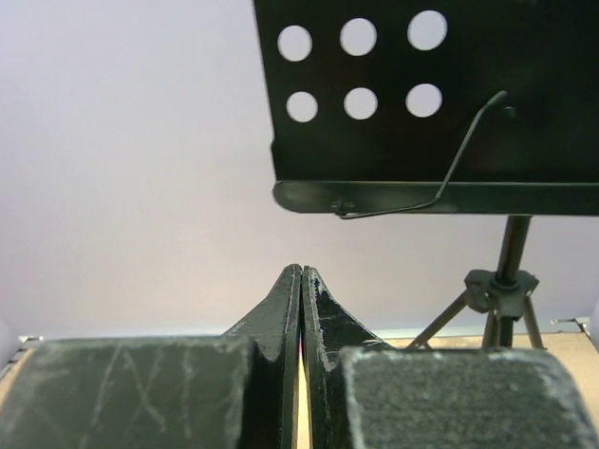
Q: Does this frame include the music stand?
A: yes
